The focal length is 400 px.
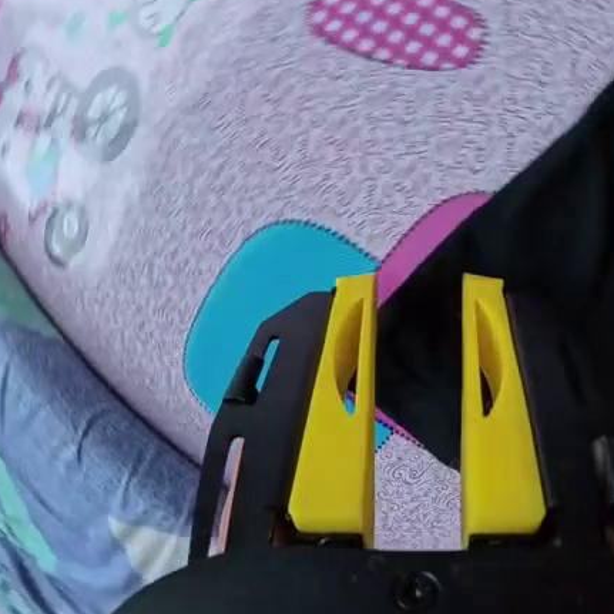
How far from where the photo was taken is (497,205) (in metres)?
0.179

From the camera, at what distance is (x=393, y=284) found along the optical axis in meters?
0.202

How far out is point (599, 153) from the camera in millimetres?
155

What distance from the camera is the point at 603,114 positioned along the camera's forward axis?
151mm

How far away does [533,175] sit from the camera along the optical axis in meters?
0.170
